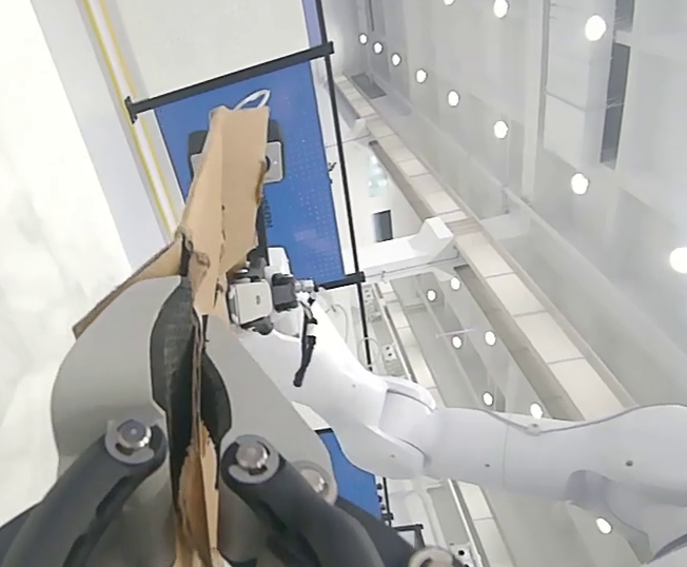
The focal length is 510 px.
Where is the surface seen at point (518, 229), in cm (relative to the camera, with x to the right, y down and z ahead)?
(205.1, -63.7, 688.5)

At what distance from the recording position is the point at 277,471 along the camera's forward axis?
0.274 ft

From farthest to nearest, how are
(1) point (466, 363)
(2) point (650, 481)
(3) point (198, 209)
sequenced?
(1) point (466, 363)
(2) point (650, 481)
(3) point (198, 209)

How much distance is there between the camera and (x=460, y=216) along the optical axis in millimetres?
7465

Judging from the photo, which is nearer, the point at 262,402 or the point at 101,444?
the point at 101,444

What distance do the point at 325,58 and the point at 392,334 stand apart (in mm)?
4571

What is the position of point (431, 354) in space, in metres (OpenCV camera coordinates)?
(1.100, 0.921, 6.960)

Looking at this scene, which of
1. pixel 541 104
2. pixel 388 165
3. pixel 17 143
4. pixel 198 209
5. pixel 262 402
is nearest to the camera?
pixel 262 402

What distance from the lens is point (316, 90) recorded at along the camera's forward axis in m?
2.941

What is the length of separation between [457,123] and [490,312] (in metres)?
2.593

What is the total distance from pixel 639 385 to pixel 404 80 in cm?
510.1

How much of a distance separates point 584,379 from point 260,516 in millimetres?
6274

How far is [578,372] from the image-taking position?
587.8cm

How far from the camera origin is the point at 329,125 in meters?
3.106

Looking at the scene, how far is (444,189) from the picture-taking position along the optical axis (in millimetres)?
7680

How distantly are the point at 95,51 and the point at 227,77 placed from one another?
2.340 ft

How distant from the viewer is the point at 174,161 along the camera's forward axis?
3.045 m

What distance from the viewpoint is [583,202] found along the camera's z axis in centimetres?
602.5

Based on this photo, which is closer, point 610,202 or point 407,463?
point 407,463

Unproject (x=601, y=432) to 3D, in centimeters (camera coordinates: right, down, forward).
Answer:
(26.0, 15.4, 58.5)

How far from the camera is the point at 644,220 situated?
5.406 m

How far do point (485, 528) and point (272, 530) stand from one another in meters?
6.175

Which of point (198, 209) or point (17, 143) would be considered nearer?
point (198, 209)
